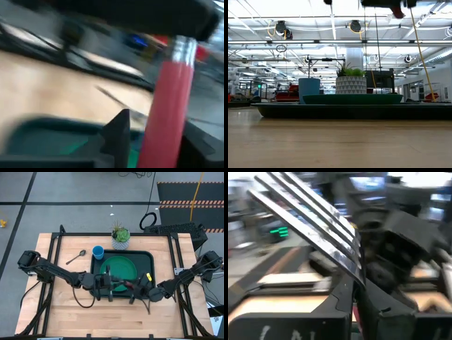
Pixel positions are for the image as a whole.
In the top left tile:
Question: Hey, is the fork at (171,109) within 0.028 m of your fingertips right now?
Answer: Nope.

